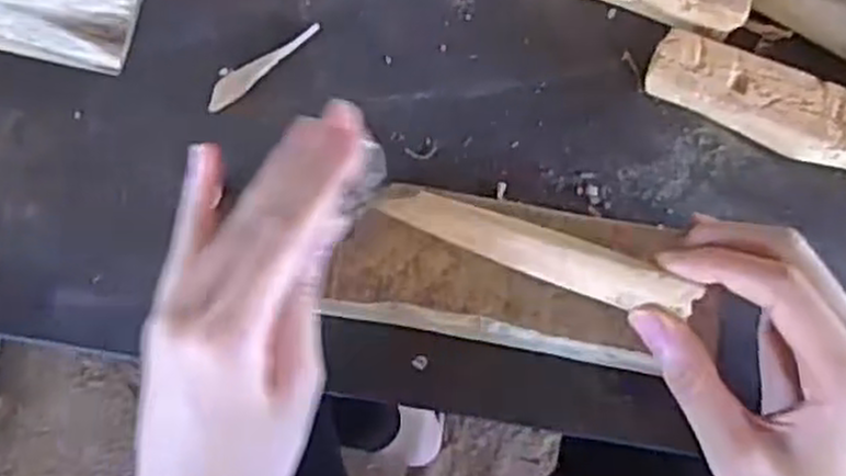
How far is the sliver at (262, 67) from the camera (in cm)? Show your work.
Edge pixels: (207, 110), (316, 23)
True size ≈ 6.8 cm
Size in pixels = √((316 − 207)² + (110 − 23)²) = 139 px
Focal length ≈ 830 px
Depth = focal length × true size ÷ size in pixels = 830 × 6.8 ÷ 139 = 40.6 cm
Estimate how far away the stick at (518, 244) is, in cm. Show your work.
Edge pixels: (380, 196), (692, 309)
True size ≈ 13.0 cm
Size in pixels = √((692 − 380)² + (309 − 196)²) = 332 px
Depth = focal length × true size ÷ size in pixels = 830 × 13.0 ÷ 332 = 32.5 cm
